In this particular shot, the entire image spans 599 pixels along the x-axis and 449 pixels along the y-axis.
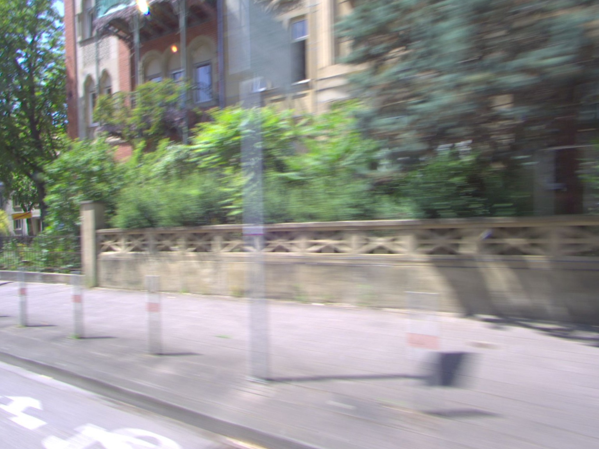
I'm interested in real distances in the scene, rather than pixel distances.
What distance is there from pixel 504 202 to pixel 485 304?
1.49m

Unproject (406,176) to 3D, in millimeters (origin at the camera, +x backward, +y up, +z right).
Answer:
(-7960, 939, 2152)

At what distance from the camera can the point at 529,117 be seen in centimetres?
417

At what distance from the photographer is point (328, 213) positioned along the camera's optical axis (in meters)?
6.83

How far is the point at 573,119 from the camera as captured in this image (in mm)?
6029

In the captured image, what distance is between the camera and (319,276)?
6.75 metres

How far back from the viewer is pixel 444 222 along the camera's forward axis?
19.5ft

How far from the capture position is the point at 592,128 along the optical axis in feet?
20.9

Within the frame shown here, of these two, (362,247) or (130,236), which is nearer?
(362,247)

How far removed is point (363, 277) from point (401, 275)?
604 millimetres

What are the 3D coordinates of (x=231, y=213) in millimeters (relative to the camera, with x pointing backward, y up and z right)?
(-8315, 235, -1501)

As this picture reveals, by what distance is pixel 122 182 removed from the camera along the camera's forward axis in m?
9.25

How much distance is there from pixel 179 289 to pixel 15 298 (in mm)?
3722

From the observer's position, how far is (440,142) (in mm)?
5962

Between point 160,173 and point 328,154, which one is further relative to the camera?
point 160,173

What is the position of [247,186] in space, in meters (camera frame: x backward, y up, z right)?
(-8.42, 0.81, -1.14)

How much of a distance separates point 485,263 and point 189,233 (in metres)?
5.49

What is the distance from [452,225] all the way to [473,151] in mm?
3011

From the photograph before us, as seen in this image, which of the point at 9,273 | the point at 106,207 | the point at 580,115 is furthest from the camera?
the point at 9,273

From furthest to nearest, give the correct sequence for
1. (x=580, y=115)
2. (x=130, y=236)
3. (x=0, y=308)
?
(x=130, y=236), (x=0, y=308), (x=580, y=115)

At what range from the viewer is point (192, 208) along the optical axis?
26.0 ft

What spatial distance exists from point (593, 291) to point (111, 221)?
9.45 m

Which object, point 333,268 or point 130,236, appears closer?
point 333,268
